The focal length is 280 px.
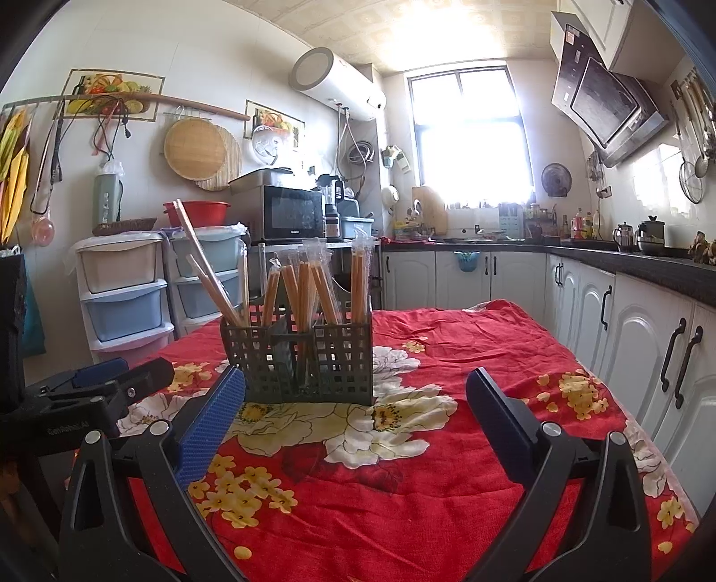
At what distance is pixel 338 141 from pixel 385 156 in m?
0.464

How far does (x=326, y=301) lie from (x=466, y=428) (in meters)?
0.189

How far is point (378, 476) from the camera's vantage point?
0.615 ft

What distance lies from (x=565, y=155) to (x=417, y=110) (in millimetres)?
1541

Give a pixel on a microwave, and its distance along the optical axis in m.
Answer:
[291, 212], 1.249 m

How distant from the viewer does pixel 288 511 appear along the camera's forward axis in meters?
0.151

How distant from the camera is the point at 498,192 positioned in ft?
6.839

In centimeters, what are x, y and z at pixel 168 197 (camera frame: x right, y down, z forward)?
(-87.0, -45.6, 100.8)

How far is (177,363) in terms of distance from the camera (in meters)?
0.397

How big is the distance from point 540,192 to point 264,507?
100.18 inches

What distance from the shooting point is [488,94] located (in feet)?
6.312

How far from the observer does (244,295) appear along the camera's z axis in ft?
1.129

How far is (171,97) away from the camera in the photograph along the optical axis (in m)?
0.855

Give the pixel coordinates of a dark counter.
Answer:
(662, 268)

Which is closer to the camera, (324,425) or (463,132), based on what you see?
(324,425)

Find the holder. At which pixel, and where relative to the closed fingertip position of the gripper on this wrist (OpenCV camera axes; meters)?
(304, 358), offset (-0.056, 0.032, 0.160)

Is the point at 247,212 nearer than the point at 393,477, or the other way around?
the point at 393,477

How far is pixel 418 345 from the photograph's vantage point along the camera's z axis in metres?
0.452

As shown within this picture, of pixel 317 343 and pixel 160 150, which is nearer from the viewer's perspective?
pixel 317 343

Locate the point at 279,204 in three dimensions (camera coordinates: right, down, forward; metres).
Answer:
(-0.347, -0.417, 1.187)
